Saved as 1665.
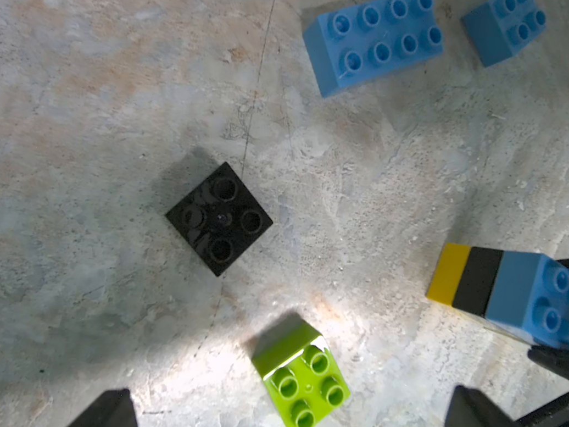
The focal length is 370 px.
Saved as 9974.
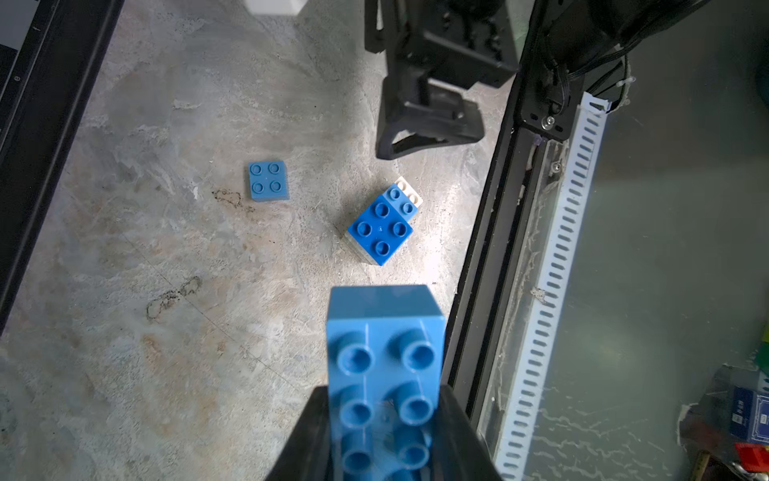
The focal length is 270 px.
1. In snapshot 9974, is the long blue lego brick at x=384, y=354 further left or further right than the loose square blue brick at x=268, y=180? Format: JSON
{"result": "right"}
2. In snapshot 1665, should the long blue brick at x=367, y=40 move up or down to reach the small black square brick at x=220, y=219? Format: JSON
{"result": "down"}
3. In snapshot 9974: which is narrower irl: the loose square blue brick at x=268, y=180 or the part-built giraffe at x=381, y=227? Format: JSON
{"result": "loose square blue brick"}
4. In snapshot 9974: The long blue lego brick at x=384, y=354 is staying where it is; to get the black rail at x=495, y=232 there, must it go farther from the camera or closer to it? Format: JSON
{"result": "closer"}
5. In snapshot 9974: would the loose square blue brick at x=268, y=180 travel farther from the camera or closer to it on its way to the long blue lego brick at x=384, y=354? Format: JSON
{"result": "closer"}
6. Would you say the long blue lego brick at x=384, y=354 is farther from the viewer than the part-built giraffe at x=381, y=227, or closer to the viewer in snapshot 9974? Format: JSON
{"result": "closer"}
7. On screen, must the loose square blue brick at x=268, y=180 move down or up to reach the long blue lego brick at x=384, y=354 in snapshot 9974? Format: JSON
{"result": "down"}
